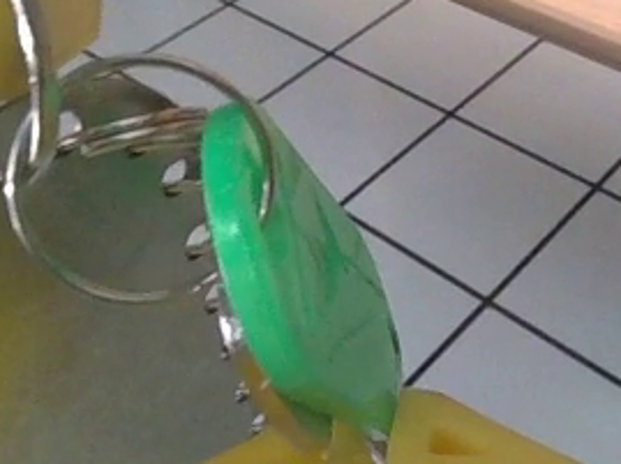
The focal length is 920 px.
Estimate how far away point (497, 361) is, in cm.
41.4
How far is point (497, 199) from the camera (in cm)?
49.3
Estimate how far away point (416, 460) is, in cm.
7.7
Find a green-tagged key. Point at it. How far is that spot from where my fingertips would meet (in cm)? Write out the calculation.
Where the fingertips would meet: at (382, 454), depth ≈ 9.3 cm
Green-tagged key: at (298, 271), depth ≈ 8.2 cm
Forward = object depth - fingertip depth = 8.2 - 9.3 = -1.1 cm
Right of the fingertips ≈ -0.8 cm
Down from the fingertips ≈ -2.1 cm
Straight-line distance = √(forward² + right² + down²) = √((-1.1)² + (-0.8)² + (-2.1)²) = 2.5 cm
